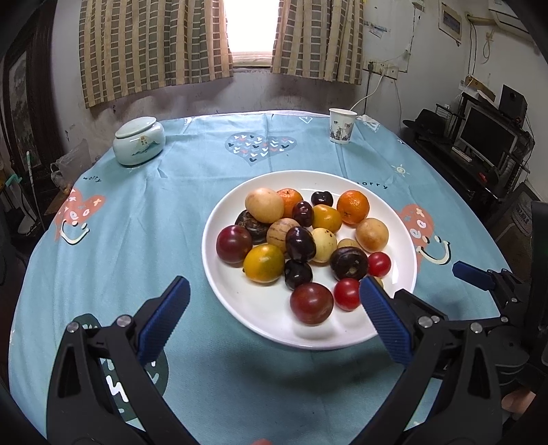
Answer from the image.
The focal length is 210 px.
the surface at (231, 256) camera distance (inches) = 8.3
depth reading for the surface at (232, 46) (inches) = 31.5
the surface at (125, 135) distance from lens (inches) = 14.0
